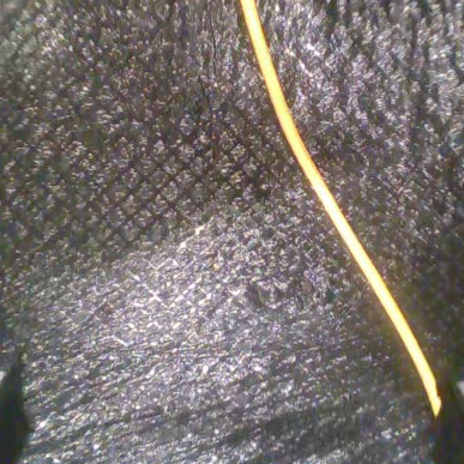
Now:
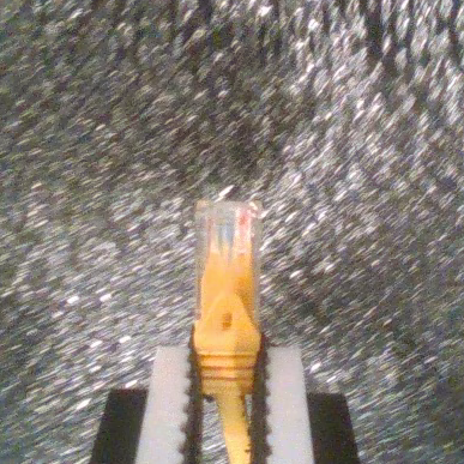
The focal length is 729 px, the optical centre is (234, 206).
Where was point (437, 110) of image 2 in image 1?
[368, 51]
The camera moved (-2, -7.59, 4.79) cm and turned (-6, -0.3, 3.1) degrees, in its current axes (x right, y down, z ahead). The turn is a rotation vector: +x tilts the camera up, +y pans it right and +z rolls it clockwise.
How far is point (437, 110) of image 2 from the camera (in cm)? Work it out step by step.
Match in image 1: (368, 51)
Lens distortion: small
Without the rotation = (368, 51) rotated by (6, 0.3, -3.1) degrees = (365, -39)
Shift in y = -39 - 110 = -149 px
Pixels from centre = -39 - 206 = -245 px
Depth = (focal length * move down - pixels from centre * move ahead) / shift = (729 * (-7.59) - (-245) * 4.79) / (-149) = (-5533.11 - (-1173.55)) / (-149) = -4359.56 / (-149) = 29.3 cm
